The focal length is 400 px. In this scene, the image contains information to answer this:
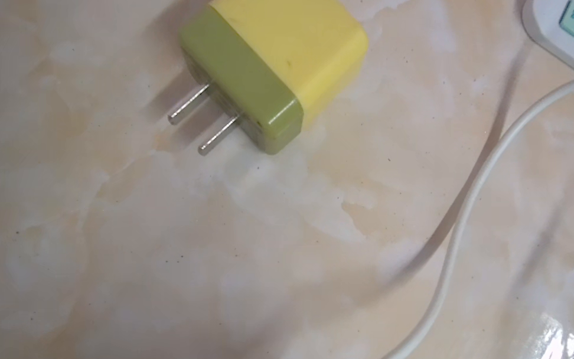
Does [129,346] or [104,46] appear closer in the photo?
[129,346]

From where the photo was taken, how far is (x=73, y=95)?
0.145 metres

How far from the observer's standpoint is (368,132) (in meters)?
0.145

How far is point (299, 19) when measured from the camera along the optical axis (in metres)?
0.124

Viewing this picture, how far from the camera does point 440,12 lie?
15.6cm

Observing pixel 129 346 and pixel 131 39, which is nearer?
pixel 129 346

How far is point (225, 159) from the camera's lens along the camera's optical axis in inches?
5.57

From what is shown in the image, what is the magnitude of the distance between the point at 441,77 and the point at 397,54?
1.9 cm

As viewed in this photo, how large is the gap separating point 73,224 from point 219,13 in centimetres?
7.7

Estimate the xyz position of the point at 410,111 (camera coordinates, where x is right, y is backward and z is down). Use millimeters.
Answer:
(48, -147, -24)

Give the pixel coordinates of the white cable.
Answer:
(455, 235)

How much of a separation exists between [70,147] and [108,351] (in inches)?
2.44

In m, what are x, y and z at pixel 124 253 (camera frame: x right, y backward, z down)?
(-0.050, -0.134, 0.023)

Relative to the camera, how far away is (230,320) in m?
0.130

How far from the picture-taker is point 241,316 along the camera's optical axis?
13.0 centimetres

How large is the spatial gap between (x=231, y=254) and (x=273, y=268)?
15 millimetres

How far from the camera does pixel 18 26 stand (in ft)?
0.489
